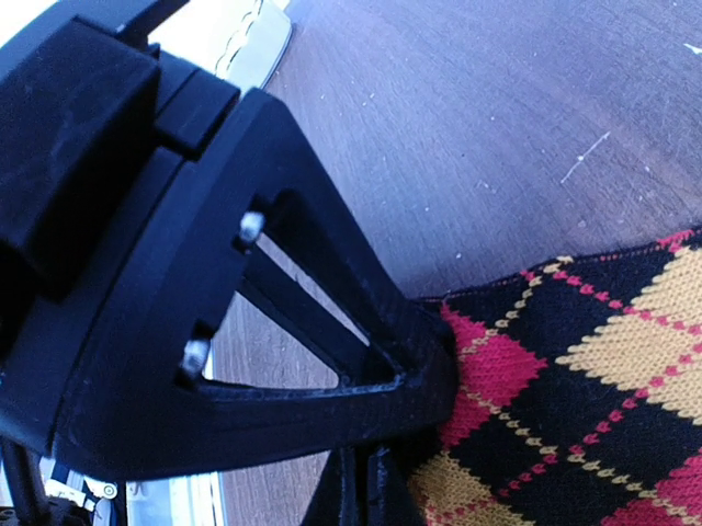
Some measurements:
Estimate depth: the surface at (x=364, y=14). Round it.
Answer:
It's roughly 19 centimetres from the lens.
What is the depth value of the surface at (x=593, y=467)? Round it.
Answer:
It's roughly 5 centimetres from the lens.
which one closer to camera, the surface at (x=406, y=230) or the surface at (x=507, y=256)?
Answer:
That would be the surface at (x=507, y=256).
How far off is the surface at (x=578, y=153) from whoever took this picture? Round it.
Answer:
8 centimetres, roughly.
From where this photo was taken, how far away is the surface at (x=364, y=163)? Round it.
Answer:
15 centimetres or so.
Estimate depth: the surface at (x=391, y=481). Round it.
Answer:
Roughly 7 centimetres from the viewpoint.
